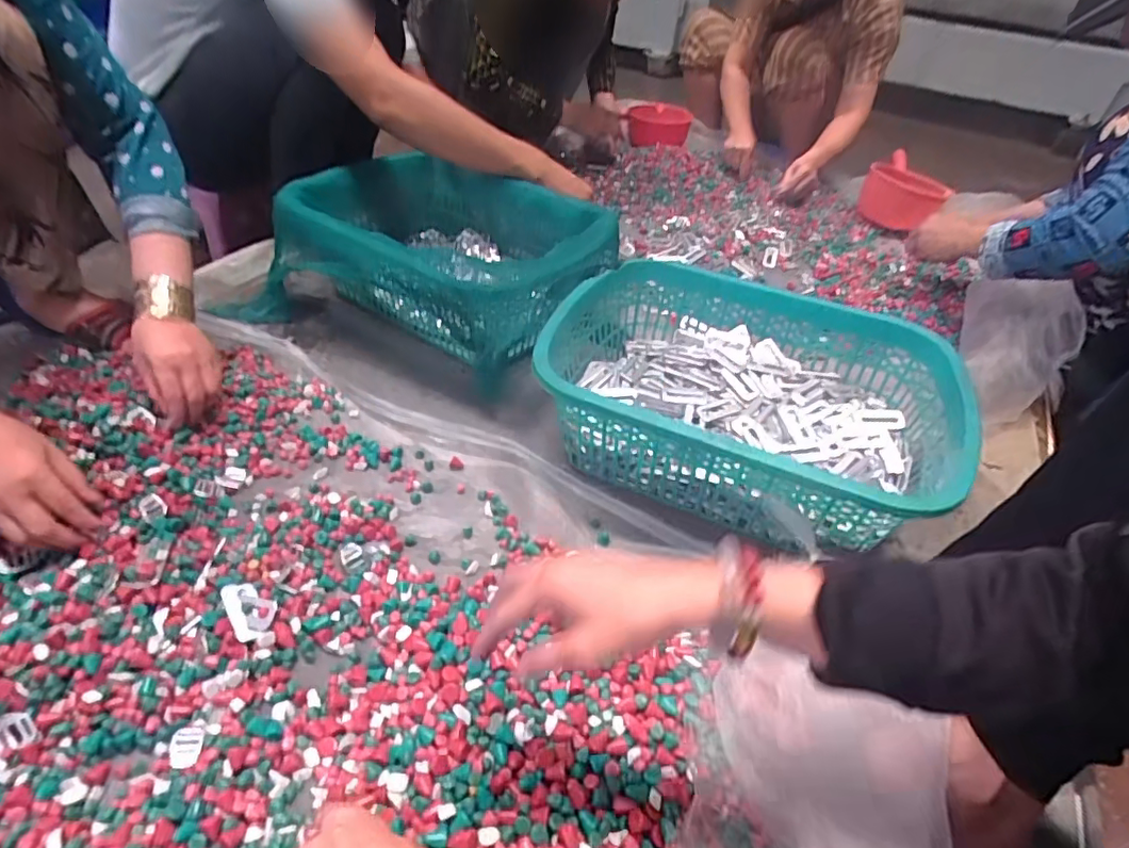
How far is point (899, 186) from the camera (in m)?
1.36
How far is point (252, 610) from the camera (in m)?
0.55
